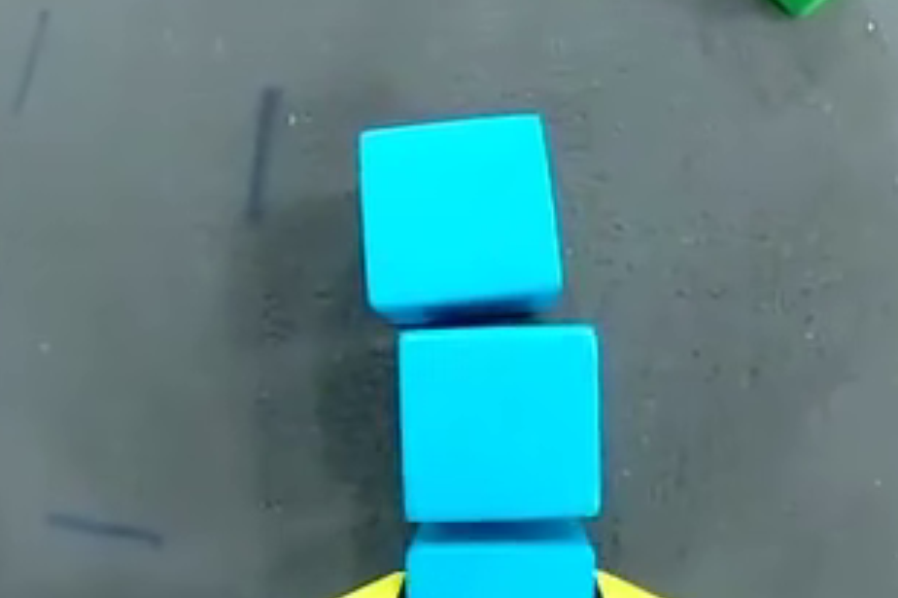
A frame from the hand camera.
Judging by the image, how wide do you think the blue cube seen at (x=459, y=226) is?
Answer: 30 millimeters
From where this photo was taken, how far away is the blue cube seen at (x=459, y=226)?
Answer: 93 millimeters
